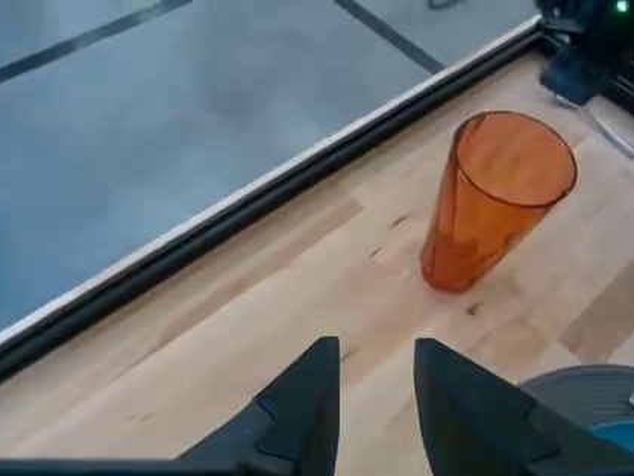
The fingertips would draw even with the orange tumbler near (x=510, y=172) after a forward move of 317 mm.
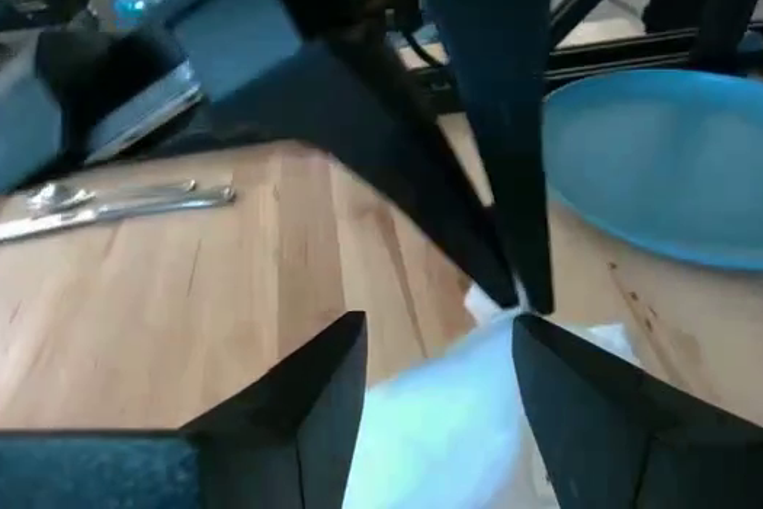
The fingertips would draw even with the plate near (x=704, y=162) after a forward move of 287 mm.
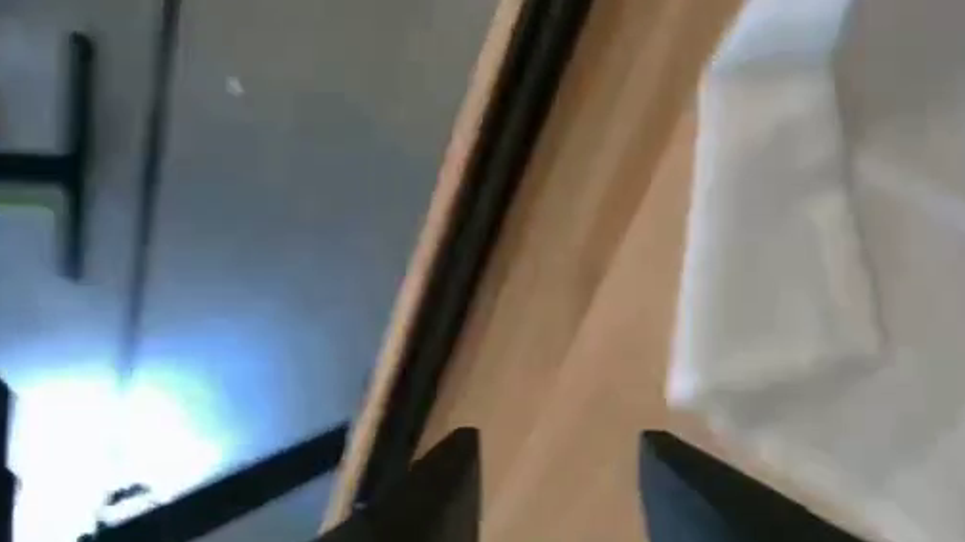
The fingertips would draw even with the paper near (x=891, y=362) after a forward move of 123 mm.
